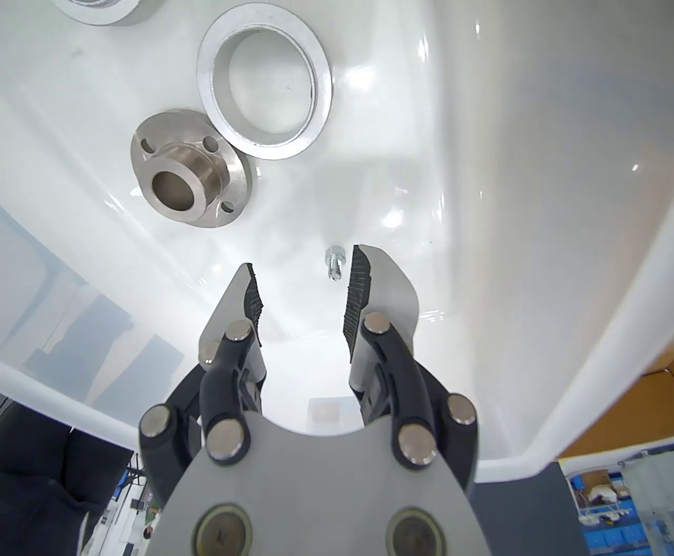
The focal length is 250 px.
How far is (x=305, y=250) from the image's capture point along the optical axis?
0.525 ft

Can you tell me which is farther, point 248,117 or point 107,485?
point 107,485

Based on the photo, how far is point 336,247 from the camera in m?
0.156

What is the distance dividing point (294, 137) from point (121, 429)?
0.520ft

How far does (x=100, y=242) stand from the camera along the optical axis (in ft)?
0.541

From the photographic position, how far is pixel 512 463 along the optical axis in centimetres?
12.0

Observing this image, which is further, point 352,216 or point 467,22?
point 352,216

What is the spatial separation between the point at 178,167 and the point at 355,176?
78 mm

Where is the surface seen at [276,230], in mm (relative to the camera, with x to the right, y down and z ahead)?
(-30, -22, 151)

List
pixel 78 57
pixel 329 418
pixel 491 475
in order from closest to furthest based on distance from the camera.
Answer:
pixel 78 57
pixel 491 475
pixel 329 418

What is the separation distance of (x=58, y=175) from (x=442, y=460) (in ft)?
0.698

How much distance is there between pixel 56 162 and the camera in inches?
5.02

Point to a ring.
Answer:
[264, 80]

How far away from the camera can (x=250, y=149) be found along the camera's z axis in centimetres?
10.8

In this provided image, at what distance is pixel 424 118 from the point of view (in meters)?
0.104

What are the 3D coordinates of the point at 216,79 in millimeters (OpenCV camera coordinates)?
(-43, -74, 97)

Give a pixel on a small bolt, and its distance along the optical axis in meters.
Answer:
[334,262], 0.157 meters

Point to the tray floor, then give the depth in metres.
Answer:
[383, 186], 0.126 metres

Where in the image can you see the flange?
(189,168)

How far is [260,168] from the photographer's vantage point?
0.126 metres

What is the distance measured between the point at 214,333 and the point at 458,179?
0.123 metres
